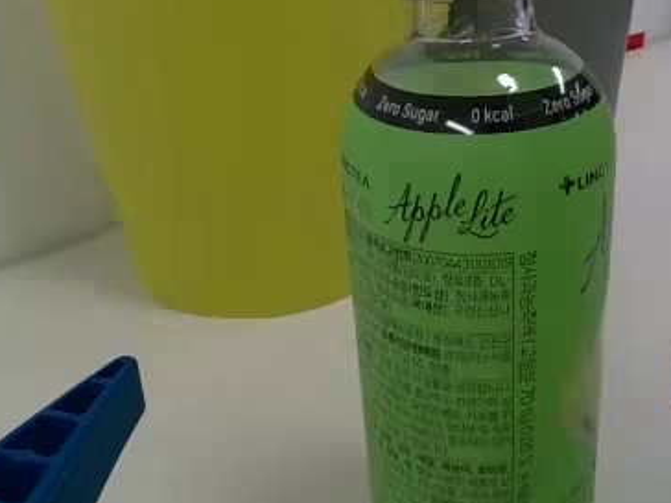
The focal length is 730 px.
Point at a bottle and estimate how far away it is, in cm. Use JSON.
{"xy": [480, 312], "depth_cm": 15.1}
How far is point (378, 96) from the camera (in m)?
0.15
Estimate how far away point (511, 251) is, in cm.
14.6
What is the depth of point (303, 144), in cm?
33.1
